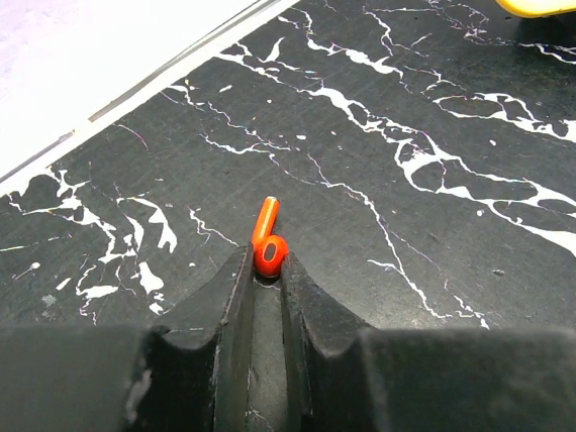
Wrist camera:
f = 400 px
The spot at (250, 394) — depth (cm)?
approx. 13.1 centimeters
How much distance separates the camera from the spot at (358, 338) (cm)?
approx. 3.4 centimeters
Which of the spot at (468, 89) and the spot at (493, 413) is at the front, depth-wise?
the spot at (493, 413)
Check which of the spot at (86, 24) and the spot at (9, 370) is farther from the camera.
the spot at (86, 24)
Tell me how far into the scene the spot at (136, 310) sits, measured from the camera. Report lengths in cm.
approx. 14.8 centimeters
